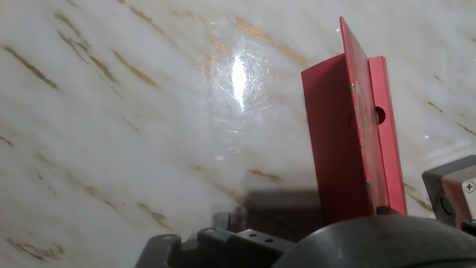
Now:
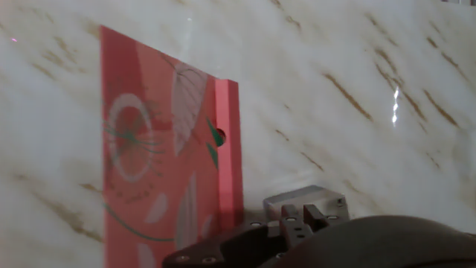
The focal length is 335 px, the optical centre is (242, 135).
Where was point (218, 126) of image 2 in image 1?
[376, 104]
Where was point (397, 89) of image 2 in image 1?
out of view
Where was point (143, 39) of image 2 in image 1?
[288, 29]
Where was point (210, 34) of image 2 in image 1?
[352, 14]
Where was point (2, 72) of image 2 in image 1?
[167, 77]
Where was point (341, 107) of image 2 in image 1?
out of view
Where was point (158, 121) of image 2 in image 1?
[366, 104]
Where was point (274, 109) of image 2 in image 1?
[424, 82]
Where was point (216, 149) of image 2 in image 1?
[378, 127]
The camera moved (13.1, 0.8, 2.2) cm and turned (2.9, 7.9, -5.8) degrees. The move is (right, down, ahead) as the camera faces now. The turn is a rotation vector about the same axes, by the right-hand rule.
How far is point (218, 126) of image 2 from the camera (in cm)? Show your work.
Match in image 1: (376, 104)
Lens distortion: small
With the camera's turn undone = (376, 104) rotated by (-2.9, -7.9, 5.8) degrees = (326, 133)
Parallax in x = 326 - 218 = 108 px
Pixels from centre = 326 - 242 = 84 px
Depth = (focal length · move right - pixels from centre · move ahead) / parallax = (335 · 13.1 - 84 · 2.2) / 108 = (4388.5 - 184.8) / 108 = 4203.7 / 108 = 38.9 cm
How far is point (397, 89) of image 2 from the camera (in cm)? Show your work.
Match in image 1: out of view, so can't triangulate
Estimated depth ≈ 45.4 cm
